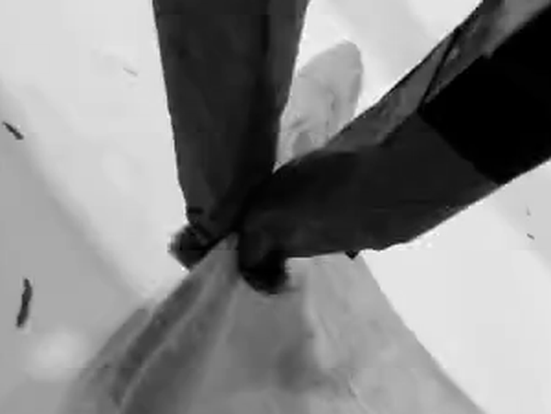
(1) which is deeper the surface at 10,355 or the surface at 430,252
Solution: The surface at 430,252.
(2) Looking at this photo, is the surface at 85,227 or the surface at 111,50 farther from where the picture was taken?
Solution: The surface at 111,50.
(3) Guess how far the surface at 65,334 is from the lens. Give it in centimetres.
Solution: 18.3 cm.
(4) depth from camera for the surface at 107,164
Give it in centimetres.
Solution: 20.9 cm.
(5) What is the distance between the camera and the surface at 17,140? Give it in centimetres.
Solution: 20.3 cm.
